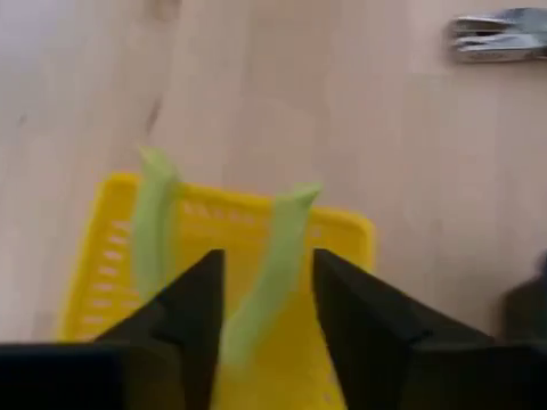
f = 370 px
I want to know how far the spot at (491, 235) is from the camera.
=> 19.4 centimeters
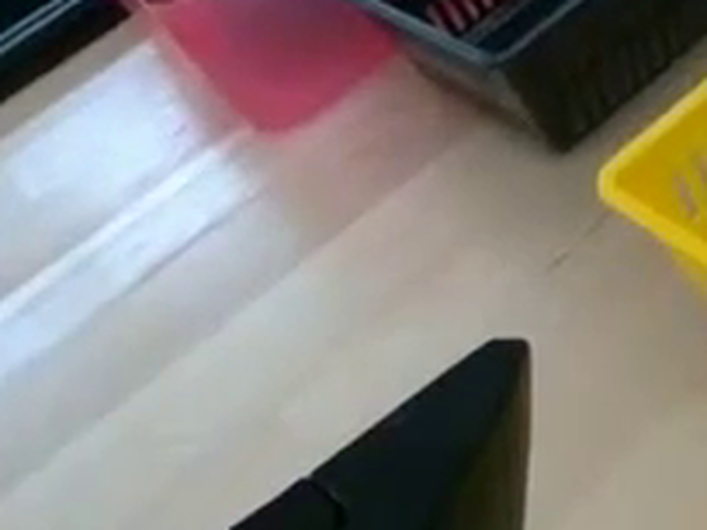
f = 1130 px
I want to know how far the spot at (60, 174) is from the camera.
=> 49.3 centimeters
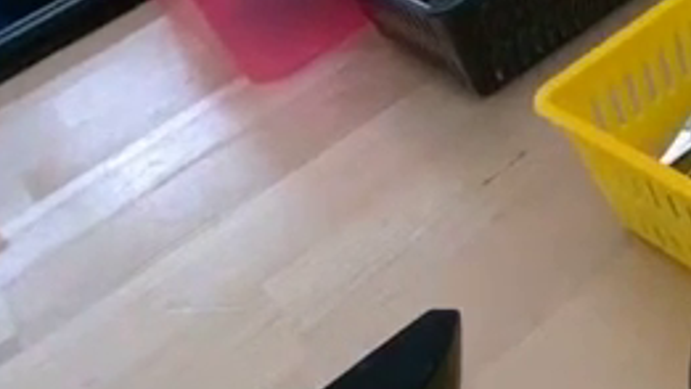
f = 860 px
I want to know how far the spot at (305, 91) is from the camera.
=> 41.3 centimeters
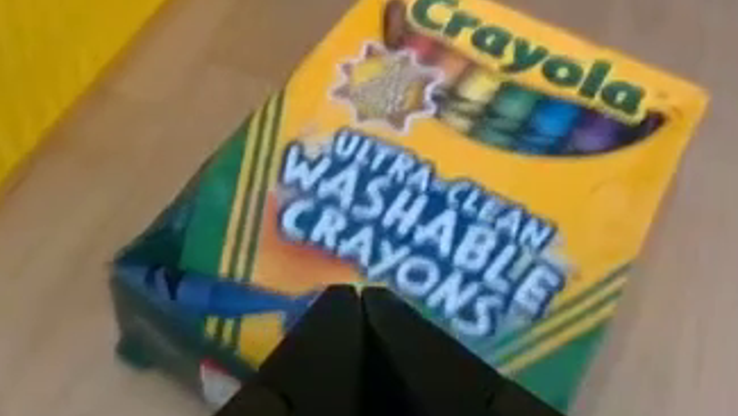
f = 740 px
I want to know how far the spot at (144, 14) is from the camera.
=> 18.0 centimeters
